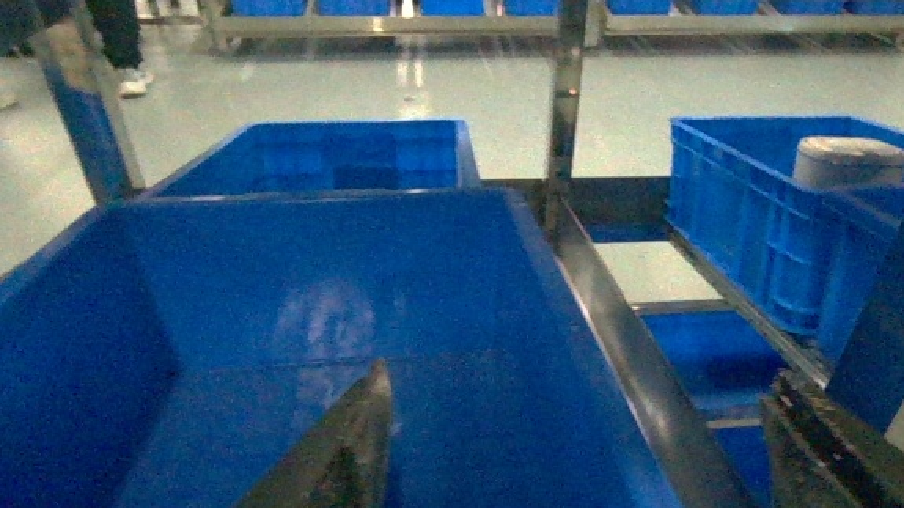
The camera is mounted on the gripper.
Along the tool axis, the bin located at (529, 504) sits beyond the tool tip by 8.9 inches.
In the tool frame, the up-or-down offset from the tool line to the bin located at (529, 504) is 12.3 inches down.
